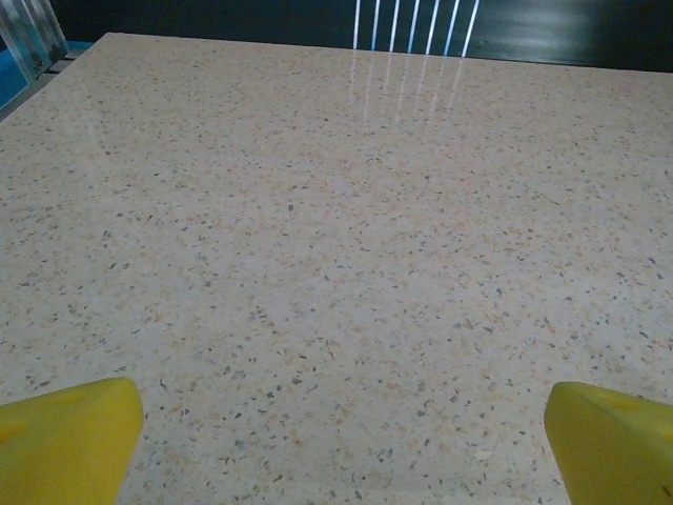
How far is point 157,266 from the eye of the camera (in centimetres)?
21.4

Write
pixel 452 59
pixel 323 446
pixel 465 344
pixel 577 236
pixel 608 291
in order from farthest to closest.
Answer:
pixel 452 59
pixel 577 236
pixel 608 291
pixel 465 344
pixel 323 446

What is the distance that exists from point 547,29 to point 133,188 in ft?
1.323

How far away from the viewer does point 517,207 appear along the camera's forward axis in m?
0.259

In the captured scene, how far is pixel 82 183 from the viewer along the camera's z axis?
0.842 feet

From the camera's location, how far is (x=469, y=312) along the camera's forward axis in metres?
0.203

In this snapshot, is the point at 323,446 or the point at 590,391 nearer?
the point at 590,391

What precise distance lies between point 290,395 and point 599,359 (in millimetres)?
143

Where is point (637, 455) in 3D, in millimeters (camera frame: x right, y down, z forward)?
(46, 31, 62)

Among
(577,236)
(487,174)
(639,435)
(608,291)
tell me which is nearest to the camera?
(639,435)

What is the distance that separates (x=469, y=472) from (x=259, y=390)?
8.9 cm

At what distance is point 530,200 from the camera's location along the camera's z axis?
26.5cm

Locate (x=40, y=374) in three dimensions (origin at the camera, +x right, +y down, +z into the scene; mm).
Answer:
(-126, 52, 172)

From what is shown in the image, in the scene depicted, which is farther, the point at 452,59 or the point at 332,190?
the point at 452,59

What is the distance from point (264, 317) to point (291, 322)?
1.3cm

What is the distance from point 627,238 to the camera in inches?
9.64

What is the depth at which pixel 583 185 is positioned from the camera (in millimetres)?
278

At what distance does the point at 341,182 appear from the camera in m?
0.268

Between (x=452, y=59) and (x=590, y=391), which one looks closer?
(x=590, y=391)

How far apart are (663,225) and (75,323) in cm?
33.7

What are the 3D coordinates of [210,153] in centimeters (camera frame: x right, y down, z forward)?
(-8.7, -6.9, 28.4)

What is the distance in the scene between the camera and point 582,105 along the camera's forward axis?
1.169 feet

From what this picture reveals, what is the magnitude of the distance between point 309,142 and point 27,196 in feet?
0.597
